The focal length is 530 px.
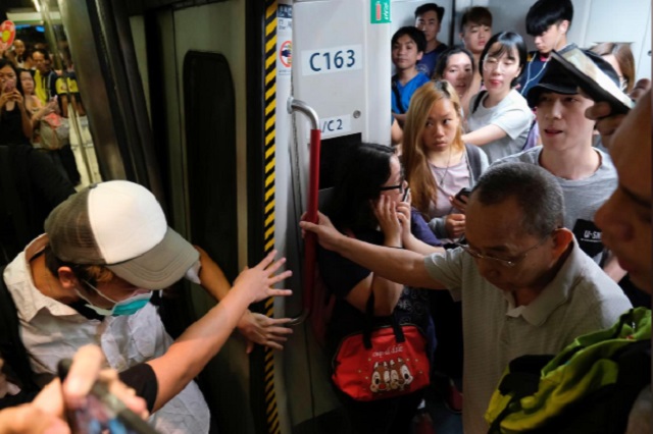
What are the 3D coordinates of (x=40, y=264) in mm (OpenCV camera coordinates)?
(-895, 148, 1649)

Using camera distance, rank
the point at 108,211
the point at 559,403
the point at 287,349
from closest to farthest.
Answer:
the point at 559,403
the point at 108,211
the point at 287,349

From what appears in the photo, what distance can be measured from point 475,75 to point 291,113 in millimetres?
2800

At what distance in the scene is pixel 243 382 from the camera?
2.50 meters

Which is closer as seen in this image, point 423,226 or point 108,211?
point 108,211

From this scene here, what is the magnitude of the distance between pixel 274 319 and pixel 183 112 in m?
1.10

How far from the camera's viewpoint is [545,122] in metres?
2.42

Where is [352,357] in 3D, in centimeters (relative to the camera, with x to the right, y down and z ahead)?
(11, 60, 227)

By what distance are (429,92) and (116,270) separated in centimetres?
205

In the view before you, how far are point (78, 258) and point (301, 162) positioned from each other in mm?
1017

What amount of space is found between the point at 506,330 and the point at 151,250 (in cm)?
117

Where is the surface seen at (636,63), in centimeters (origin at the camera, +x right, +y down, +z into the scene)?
(270, -134, 459)

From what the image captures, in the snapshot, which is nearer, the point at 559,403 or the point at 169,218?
the point at 559,403

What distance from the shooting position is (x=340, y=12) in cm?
218

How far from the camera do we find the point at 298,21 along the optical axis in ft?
6.79

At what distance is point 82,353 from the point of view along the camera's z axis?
1.11m

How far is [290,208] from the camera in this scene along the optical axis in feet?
7.55

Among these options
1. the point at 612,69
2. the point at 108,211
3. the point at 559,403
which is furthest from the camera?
the point at 612,69

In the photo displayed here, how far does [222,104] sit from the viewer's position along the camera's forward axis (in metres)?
2.21

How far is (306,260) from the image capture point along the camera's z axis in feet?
7.45

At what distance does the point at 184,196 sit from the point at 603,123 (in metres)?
1.92

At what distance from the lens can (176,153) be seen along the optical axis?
2.69 meters

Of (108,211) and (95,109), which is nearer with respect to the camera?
(108,211)
